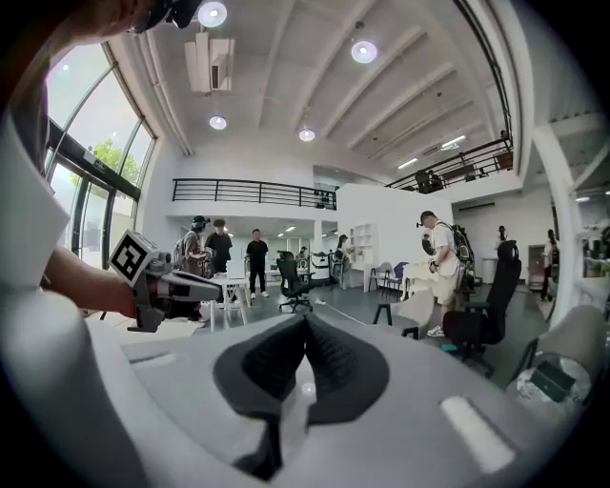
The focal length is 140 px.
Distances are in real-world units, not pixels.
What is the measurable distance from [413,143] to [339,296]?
762.1cm

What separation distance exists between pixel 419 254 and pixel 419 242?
262 millimetres

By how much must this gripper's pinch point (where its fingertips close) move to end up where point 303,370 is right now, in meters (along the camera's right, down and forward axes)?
(-0.003, 0.386, 0.290)

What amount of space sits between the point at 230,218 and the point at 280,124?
14.123 ft

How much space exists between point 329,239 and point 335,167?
14.839 feet

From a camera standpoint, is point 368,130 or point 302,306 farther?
point 368,130

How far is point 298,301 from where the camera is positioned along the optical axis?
2.734m

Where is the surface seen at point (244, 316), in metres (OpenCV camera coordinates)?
(-0.855, 1.032, 1.768)

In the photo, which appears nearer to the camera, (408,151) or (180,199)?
(180,199)

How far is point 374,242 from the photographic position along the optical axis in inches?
152.16

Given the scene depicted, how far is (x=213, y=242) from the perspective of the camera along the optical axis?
2563 millimetres

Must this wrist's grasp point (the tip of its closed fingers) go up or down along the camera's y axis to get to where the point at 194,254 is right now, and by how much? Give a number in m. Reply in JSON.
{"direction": "down", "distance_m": 0.125}

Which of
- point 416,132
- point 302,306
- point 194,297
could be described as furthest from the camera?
point 416,132

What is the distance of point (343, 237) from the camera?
15.296 feet

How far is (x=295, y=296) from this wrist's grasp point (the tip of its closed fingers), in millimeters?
2797

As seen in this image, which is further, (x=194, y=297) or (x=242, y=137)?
(x=242, y=137)

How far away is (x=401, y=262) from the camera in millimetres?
3151

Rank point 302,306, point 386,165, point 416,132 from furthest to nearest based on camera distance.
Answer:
1. point 386,165
2. point 416,132
3. point 302,306

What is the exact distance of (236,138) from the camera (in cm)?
454.0

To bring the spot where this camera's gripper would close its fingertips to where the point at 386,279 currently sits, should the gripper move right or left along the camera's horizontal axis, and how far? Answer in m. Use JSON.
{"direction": "right", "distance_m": 1.968}

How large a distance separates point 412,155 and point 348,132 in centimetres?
368.1

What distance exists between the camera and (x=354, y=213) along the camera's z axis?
4714 mm

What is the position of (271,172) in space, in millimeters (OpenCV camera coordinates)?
(-1335, -2672, 5057)

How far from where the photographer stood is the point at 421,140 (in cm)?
474.3

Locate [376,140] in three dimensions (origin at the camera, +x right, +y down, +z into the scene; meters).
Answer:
(3.320, -4.796, 5.530)

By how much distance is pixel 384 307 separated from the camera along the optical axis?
3.883ft

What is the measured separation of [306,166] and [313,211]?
2.018 meters
